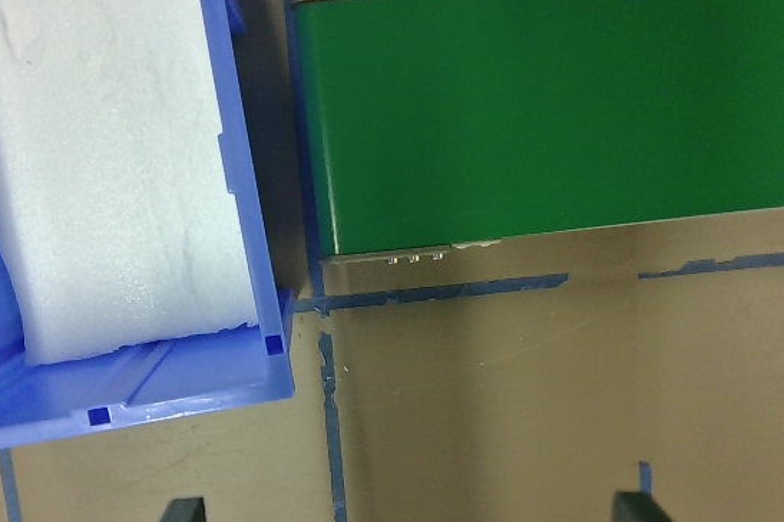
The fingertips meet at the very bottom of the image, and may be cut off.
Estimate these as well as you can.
[request] Along the gripper's pointing direction, how far is the fingertip plane from the white foam at pixel (79, 46), in mm?
[reply] 277 mm
[request] Could you work out how far sideways the hand needs to shift to line up with the white foam at pixel (79, 46), in mm?
[reply] Left: 186 mm
[request] To line the tool tip up with the white foam at pixel (79, 46), do you move up or down in the image?
[reply] Up
